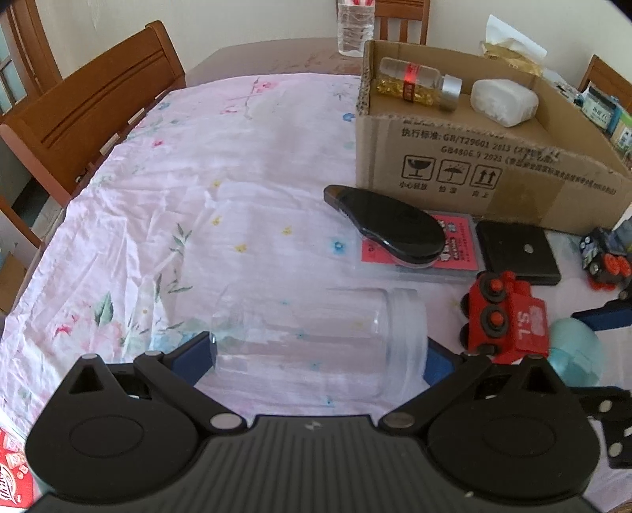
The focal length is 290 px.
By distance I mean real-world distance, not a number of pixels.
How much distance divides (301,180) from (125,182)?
18.6cm

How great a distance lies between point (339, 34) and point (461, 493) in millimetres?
589

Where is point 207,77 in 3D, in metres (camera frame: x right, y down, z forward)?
(-0.184, -0.329, 0.416)

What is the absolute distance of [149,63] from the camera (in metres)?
0.400

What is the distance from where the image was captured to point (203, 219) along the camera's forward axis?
21.2 centimetres

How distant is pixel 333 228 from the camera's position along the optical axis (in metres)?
0.203

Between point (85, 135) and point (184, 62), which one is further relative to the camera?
point (184, 62)

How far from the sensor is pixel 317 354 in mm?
126

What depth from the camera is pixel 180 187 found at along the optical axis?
0.773 ft

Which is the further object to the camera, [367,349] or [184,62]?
[184,62]

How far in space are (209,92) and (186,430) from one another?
0.437 metres

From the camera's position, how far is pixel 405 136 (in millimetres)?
154

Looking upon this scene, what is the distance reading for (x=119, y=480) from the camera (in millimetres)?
34

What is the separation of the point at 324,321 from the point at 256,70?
0.459 m

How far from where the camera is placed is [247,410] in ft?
0.459

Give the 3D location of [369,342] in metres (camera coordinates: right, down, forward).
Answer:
(0.024, 0.033, 0.123)

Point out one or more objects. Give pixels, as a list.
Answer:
- clear plastic jar (316,336)

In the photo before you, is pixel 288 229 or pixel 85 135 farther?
pixel 85 135
